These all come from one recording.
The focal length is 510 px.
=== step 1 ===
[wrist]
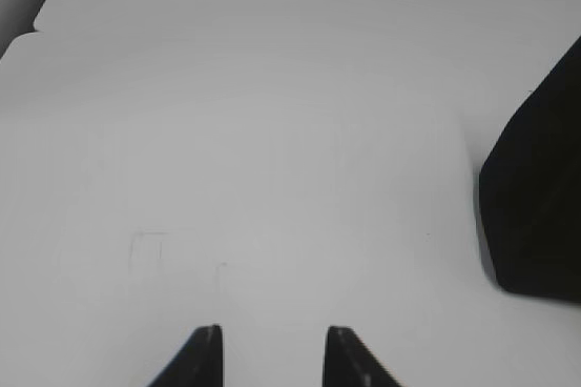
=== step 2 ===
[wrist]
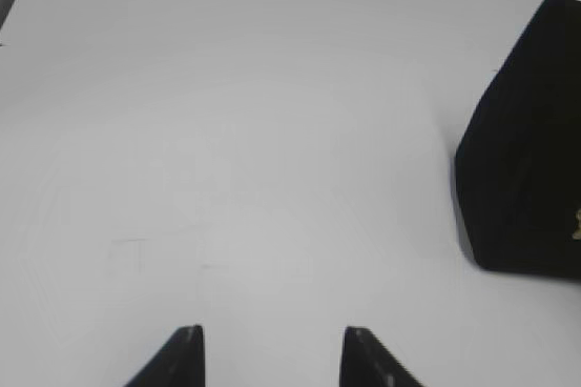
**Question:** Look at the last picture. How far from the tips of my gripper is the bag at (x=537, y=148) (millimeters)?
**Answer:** around 240 mm

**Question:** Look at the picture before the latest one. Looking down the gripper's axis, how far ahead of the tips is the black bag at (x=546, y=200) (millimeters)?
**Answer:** around 195 mm

